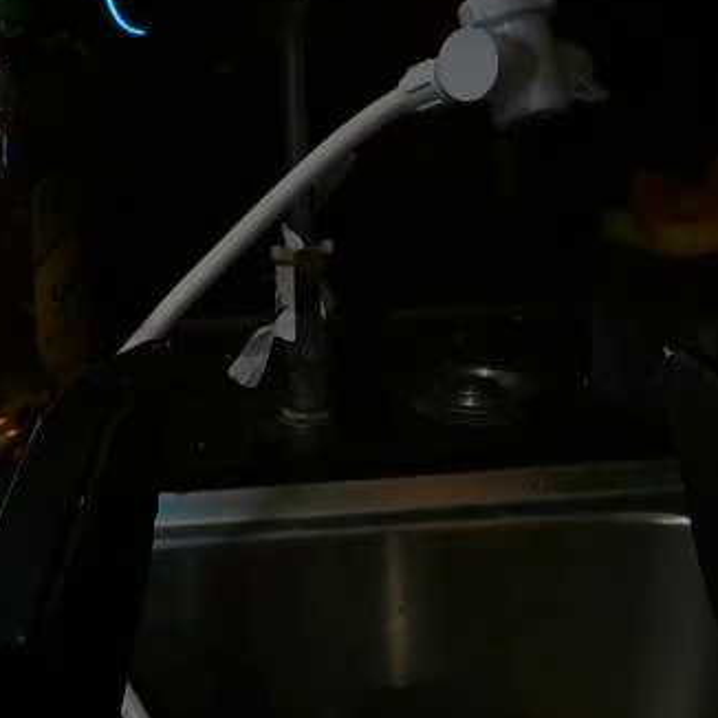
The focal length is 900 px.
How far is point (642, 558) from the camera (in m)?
0.478
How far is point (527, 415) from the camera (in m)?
0.545
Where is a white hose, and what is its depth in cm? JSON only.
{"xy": [397, 104], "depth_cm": 36.6}
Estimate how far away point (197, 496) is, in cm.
48.4
